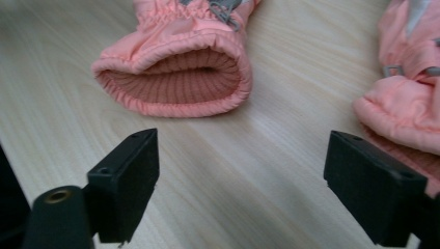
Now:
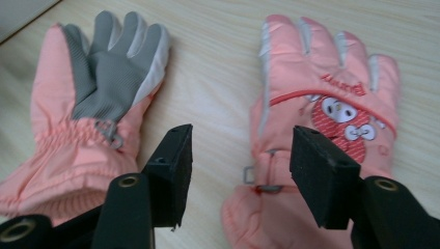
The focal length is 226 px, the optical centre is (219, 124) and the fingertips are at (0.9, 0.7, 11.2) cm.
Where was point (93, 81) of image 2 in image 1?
out of view
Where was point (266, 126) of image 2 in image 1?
[424, 18]
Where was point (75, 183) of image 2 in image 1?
[206, 38]
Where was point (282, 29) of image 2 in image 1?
out of view
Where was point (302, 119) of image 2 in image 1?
out of view
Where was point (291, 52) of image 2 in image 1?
out of view
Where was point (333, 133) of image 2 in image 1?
out of view
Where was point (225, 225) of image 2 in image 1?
[371, 115]
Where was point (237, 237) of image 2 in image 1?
[394, 123]
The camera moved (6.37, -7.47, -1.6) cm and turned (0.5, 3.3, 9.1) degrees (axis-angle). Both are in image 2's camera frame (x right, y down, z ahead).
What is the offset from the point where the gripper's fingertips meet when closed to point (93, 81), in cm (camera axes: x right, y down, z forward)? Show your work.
In image 1: out of view, so can't triangulate
Depth: about 19.0 cm
Right of the camera = (x - centre x) * depth / focal length = (93 - 219) * 19.0 / 226 = -10.6 cm
Down from the camera = (y - centre y) * depth / focal length = (81 - 124) * 19.0 / 226 = -3.6 cm
From the fingertips = (right, down, depth) - fingertips = (-10.6, -3.6, 19.0) - (0.9, 0.7, 11.2) = (-11.5, -4.3, 7.8) cm
Between the fingers? no
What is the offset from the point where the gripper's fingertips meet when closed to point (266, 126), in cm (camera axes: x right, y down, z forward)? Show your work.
In image 1: (424, 18)
Lens distortion: small
Corrected for the turn = (424, 18) rotated by (-0.5, -3.3, -9.1) degrees = (383, -3)
Disparity in y = -3 - 126 = -129 px
Pixels from centre = -3 - 124 = -127 px
Depth = (focal length * move down - pixels from centre * move ahead) / disparity = (226 * (-7.47) - (-127) * (-1.6)) / (-129) = (-1688.22 - 203.2) / (-129) = -1891.42 / (-129) = 14.7 cm
Right of the camera = (x - centre x) * depth / focal length = (266 - 219) * 14.7 / 226 = 3.1 cm
Down from the camera = (y - centre y) * depth / focal length = (126 - 124) * 14.7 / 226 = 0.1 cm
From the fingertips = (right, down, depth) - fingertips = (3.1, 0.1, 14.7) - (0.9, 0.7, 11.2) = (2.2, -0.6, 3.5) cm
Between the fingers? no
